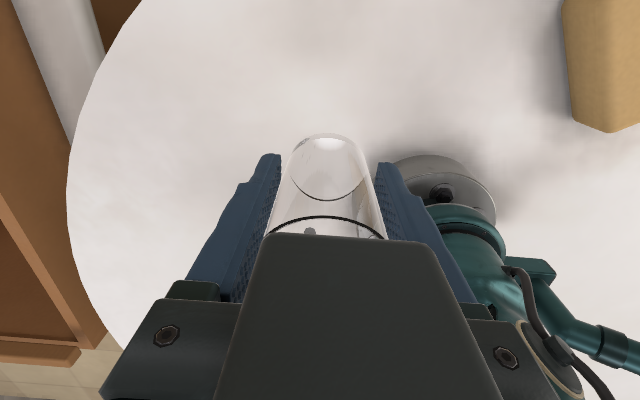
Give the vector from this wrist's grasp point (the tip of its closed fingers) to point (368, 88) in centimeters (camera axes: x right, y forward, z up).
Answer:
(4.4, 11.9, 9.6)

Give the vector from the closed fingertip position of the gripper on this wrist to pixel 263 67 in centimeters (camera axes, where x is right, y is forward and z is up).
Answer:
(-6.1, 11.3, 11.4)

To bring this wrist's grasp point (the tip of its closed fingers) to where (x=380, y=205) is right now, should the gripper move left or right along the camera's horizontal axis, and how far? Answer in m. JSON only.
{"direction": "right", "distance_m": 0.027}

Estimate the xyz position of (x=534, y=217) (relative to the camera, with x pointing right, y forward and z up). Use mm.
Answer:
(273, 360, -22)

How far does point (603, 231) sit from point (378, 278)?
1.593ft

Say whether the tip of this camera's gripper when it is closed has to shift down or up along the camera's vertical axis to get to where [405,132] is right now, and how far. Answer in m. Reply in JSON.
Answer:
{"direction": "up", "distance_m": 0.057}

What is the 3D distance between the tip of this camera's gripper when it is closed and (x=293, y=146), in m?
0.17

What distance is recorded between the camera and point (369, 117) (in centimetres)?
30.2

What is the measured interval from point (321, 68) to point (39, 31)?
529 millimetres

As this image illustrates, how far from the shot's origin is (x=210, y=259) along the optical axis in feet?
0.29

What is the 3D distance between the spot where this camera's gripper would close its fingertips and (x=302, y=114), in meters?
0.16

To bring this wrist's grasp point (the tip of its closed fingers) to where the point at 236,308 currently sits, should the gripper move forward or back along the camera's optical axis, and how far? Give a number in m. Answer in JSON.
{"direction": "back", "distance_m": 0.106}

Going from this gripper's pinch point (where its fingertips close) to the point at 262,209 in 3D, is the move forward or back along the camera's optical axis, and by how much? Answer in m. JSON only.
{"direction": "back", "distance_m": 0.051}

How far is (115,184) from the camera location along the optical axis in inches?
14.10

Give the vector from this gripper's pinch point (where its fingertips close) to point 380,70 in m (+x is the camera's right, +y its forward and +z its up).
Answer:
(0.054, 0.110, 0.110)

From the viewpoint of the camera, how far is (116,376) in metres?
0.05

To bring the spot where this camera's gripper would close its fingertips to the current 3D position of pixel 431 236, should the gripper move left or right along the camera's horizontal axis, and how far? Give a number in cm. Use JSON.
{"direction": "right", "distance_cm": 3.6}

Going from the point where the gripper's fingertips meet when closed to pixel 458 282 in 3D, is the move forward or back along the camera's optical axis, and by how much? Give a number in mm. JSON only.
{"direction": "back", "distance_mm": 81}

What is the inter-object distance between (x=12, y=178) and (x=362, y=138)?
0.58 metres

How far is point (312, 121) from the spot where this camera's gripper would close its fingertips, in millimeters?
155
